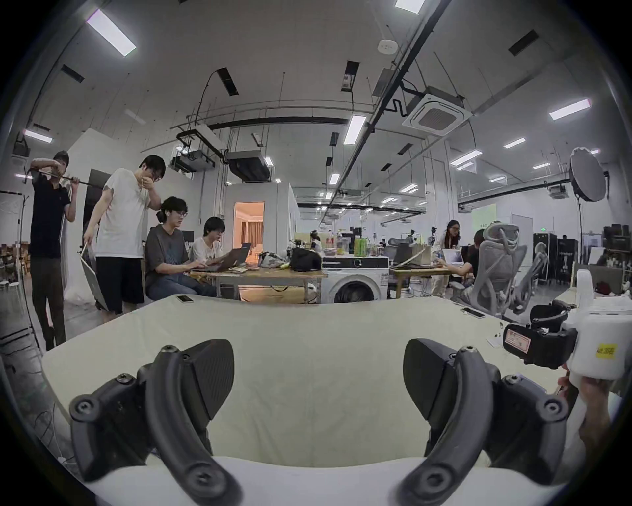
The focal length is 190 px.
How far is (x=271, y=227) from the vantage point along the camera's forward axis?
6274mm

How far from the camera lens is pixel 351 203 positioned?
29.039 feet

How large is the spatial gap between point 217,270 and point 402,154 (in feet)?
28.849

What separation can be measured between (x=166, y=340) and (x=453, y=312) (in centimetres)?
141.4

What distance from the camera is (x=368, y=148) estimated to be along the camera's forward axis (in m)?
7.063

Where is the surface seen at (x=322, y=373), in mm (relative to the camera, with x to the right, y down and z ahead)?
(17, 350, 478)

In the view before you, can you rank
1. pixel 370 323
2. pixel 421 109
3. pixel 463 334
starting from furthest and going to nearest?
1. pixel 421 109
2. pixel 370 323
3. pixel 463 334

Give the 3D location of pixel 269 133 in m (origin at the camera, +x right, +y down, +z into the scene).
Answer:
(-1.763, -4.532, 6.000)

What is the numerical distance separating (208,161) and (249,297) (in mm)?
5206

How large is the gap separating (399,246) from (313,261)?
92.4 cm

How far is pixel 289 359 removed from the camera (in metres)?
0.549

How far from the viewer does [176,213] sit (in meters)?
1.282

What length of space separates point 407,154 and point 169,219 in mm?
8928

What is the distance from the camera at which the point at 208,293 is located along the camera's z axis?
141.6 cm

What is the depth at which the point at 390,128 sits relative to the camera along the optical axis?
5.465 m

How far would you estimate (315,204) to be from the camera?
8601 millimetres

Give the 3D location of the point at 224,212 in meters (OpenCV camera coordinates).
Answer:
(-3.184, -1.419, 5.965)

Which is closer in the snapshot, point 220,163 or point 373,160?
point 220,163

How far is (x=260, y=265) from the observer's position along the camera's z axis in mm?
1554

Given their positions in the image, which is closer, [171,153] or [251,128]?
[171,153]

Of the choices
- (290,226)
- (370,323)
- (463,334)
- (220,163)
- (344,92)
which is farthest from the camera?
(290,226)

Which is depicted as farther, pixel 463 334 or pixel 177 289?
pixel 177 289

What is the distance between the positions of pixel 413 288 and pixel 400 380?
140.65 inches
